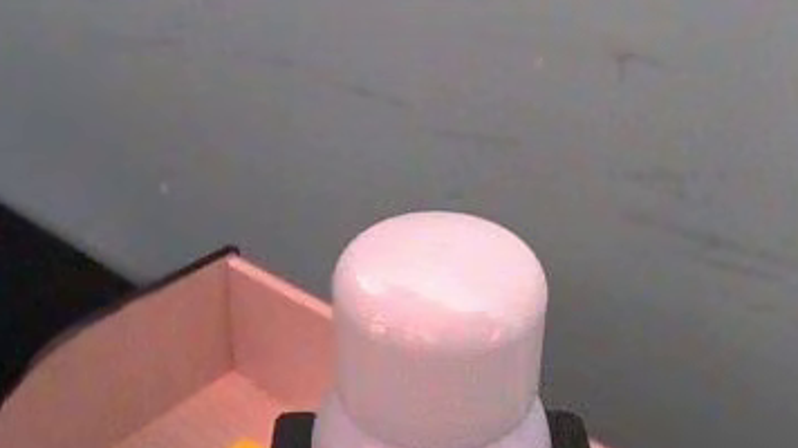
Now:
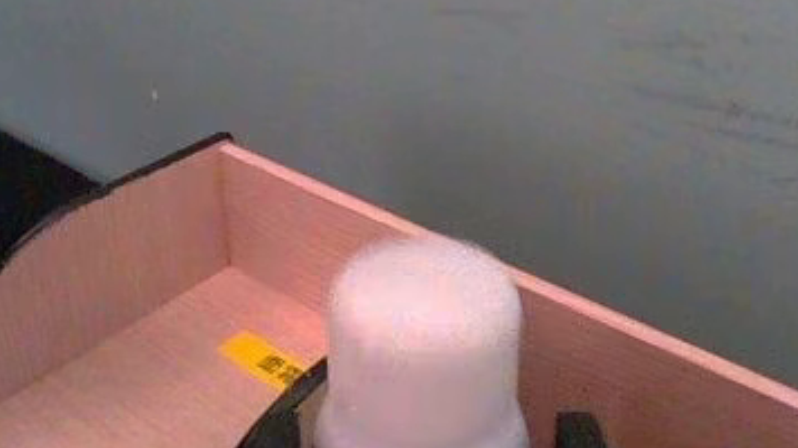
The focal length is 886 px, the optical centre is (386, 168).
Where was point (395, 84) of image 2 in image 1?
[394, 194]
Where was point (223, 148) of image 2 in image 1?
[229, 262]
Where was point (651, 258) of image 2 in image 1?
[636, 373]
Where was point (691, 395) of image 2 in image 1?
out of view
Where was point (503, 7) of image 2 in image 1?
[497, 132]
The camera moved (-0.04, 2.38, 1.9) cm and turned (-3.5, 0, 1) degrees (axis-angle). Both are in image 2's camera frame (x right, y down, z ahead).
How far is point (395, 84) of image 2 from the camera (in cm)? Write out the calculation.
Same point in image 1: (394, 194)
Lens distortion: small
With the camera's turn undone = (394, 194) rotated by (3.5, 0, -1) degrees = (394, 140)
Disparity in y = 140 - 84 = 56 px
Pixels from centre = 140 - 168 = -28 px
Depth = (focal length * move down - pixels from centre * move ahead) / disparity = (886 * 2.38 - (-28) * 1.9) / 56 = (2108.68 - (-53.2)) / 56 = 2161.88 / 56 = 38.6 cm
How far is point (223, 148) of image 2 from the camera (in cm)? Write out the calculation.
Same point in image 1: (229, 262)
Lens distortion: small
With the camera's turn undone = (229, 262) rotated by (3.5, 0, -1) degrees = (231, 210)
Disparity in y = 210 - 148 = 62 px
Pixels from centre = 210 - 168 = 42 px
Depth = (focal length * move down - pixels from centre * move ahead) / disparity = (886 * 2.38 - 42 * 1.9) / 62 = (2108.68 - 79.8) / 62 = 2028.88 / 62 = 32.7 cm
